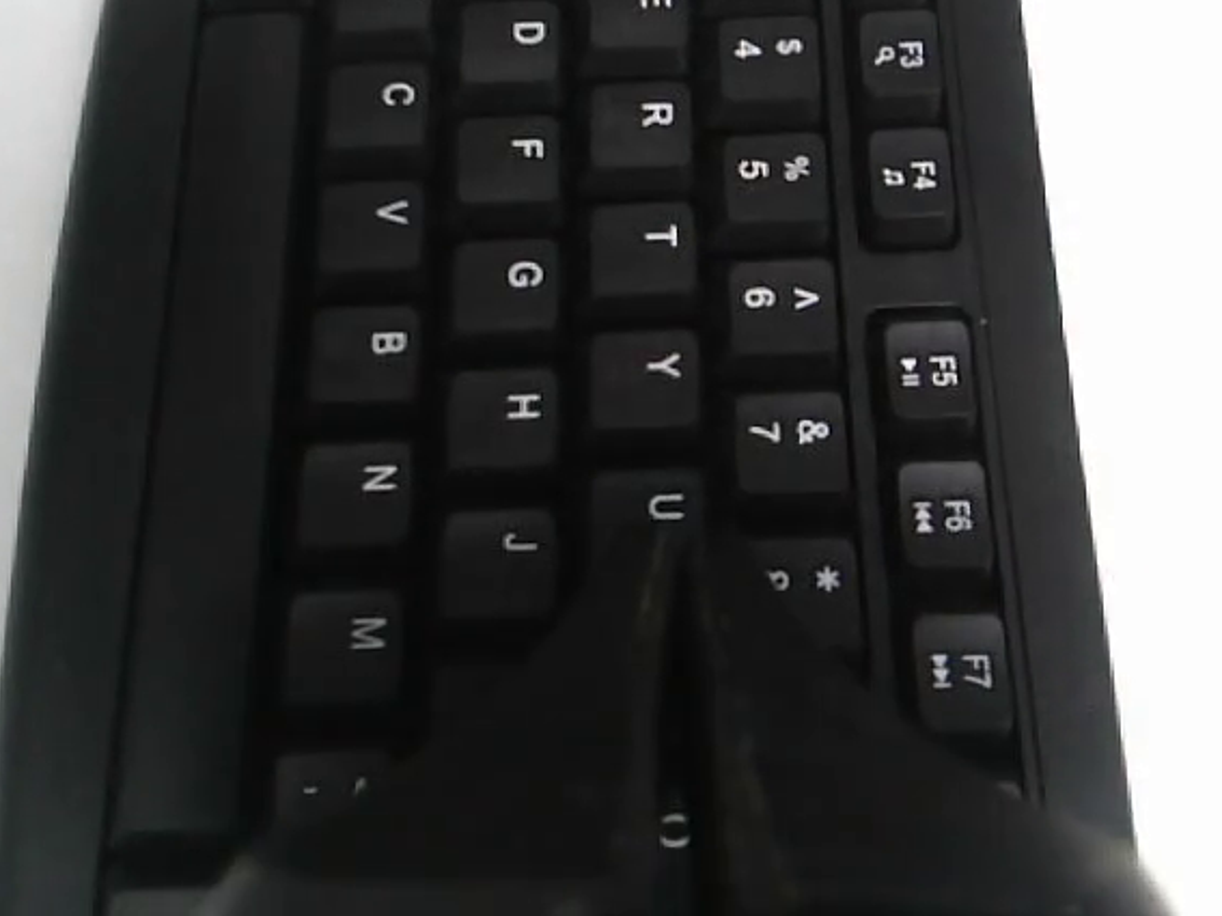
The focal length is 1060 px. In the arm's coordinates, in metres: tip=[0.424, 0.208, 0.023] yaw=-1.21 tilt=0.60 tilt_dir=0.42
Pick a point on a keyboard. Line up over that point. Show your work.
Keyboard: at (520, 223)
Spot straight below the gripper: (678, 652)
Gap right in the picture ≈ -0.023 m
Gap up in the picture ≈ 0.058 m
Picture right, in the arm's axes = (cos(yaw), sin(yaw)) = (cos(-1.21), sin(-1.21)) = (0.353, -0.936)
Picture up, in the arm's axes = (-sin(yaw), cos(yaw)) = (0.936, 0.353)
Move = gap right × picture right + gap up × picture up = -0.023 × (0.353, -0.936) + 0.058 × (0.936, 0.353) = (0.046, 0.042) m
New position = tip + move = (0.424, 0.208) + (0.046, 0.042) = (0.470, 0.250) m
Length of the move = √(0.046² + 0.042²) = 0.062 m
Lined up before the move (within 0.02 m)? 0.062 ≥ 0.02, so no
